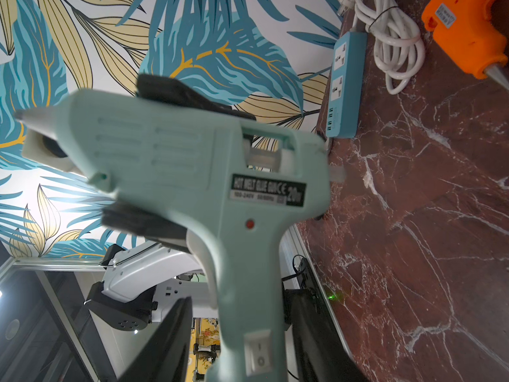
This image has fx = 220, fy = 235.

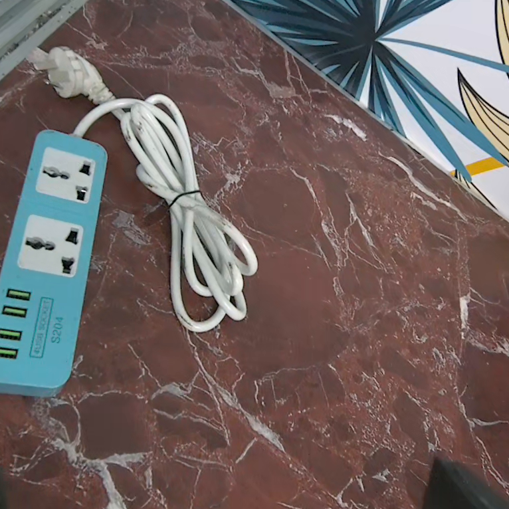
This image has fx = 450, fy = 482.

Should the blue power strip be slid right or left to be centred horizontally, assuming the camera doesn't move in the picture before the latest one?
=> Left.
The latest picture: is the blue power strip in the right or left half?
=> Left.
